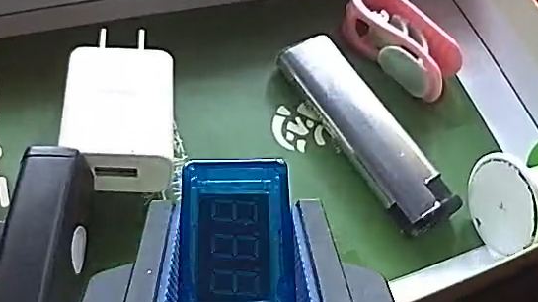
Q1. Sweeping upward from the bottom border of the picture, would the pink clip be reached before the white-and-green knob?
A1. No.

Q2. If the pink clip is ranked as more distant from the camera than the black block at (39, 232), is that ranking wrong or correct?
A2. Correct.

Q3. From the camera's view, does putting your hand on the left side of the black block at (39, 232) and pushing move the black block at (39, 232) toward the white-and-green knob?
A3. Yes.

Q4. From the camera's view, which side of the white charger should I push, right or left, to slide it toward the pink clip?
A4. Left.

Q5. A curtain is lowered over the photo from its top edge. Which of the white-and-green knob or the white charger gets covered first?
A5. The white charger.

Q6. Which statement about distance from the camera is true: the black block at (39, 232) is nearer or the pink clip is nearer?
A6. The black block is nearer.

